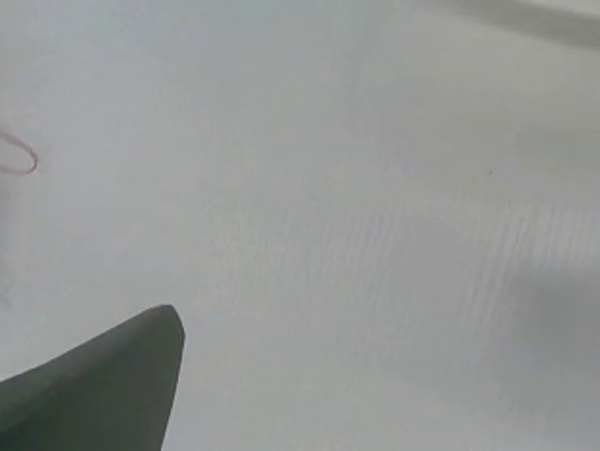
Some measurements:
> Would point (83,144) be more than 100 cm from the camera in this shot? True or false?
False
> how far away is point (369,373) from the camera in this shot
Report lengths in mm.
392 mm
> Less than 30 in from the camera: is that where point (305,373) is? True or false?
True
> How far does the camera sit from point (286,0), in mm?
429 mm
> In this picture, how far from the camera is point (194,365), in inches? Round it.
17 in
